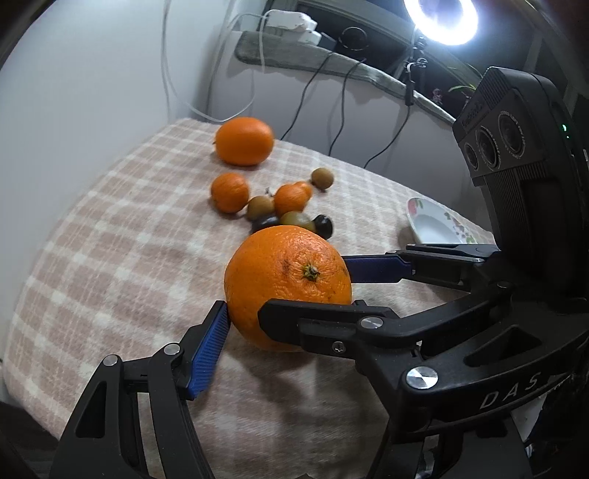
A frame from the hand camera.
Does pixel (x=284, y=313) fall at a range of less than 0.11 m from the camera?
Yes
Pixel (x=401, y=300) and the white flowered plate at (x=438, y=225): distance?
0.194 m
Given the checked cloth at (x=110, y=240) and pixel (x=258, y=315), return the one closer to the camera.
Pixel (x=258, y=315)
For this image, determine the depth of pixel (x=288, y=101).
0.462 m
